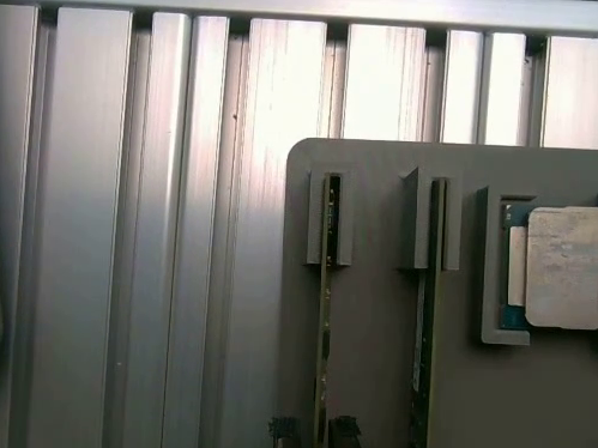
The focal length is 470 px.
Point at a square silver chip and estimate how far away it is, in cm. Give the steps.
Position in the image: (580, 270)
Edge pixels: (583, 328), (589, 207)
Apparent size = sqrt((589 - 583)**2 + (328 - 207)**2) = 121 px
True size ~ 4.3 cm
Distance from the camera = focal length * true size / apparent size = 470 * 4.3 / 121 = 16.7 cm
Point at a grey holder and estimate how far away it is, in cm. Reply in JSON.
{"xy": [571, 434], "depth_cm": 17.9}
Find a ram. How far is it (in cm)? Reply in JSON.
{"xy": [322, 337], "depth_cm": 15.8}
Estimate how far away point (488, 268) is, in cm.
17.1
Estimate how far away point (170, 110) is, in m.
0.191
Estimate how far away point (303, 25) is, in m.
0.190
